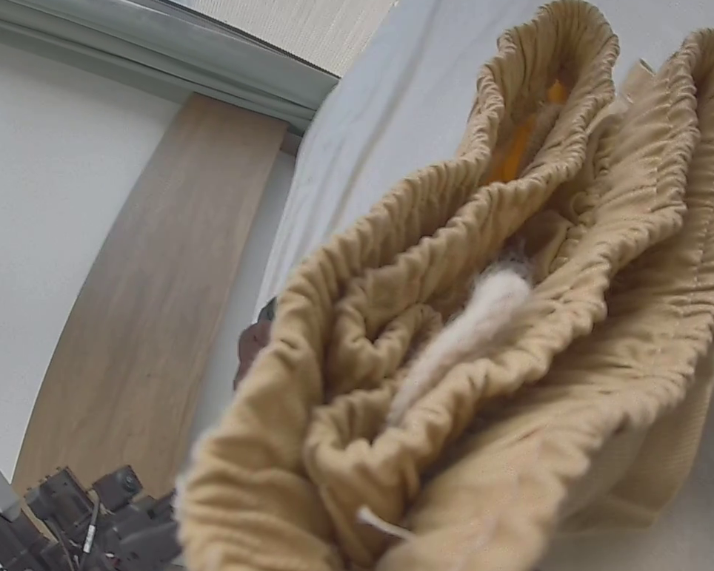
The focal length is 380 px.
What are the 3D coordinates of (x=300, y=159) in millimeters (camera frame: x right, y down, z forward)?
(-191, -418, 1227)

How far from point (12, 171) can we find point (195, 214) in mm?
640

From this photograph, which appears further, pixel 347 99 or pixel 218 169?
pixel 218 169

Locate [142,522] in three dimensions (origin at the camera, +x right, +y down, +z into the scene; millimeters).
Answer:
(-167, 190, 257)

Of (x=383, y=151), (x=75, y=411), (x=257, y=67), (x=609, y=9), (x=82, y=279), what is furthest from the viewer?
(x=257, y=67)

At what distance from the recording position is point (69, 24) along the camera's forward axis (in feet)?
3.09

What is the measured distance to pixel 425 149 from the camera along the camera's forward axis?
16.28 inches

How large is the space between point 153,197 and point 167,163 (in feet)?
0.44

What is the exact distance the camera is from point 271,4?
3.415 feet

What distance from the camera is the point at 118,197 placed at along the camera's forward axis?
3.535 feet

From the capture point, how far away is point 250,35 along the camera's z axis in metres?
1.13

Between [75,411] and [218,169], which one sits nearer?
[75,411]

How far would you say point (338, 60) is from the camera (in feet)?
3.89

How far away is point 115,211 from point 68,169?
233 millimetres

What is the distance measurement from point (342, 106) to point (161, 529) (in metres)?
0.97

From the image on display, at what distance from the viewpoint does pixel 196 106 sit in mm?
1234

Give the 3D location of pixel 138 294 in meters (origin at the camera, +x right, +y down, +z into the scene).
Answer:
(-0.591, 0.034, 0.963)

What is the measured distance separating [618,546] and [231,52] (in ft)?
4.59

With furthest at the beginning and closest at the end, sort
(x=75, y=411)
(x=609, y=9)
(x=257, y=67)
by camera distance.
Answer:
(x=257, y=67)
(x=75, y=411)
(x=609, y=9)

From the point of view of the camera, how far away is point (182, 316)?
3.247ft

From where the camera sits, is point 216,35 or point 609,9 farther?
point 216,35

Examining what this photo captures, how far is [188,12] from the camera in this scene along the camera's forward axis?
106.7 cm

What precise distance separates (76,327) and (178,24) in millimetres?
974
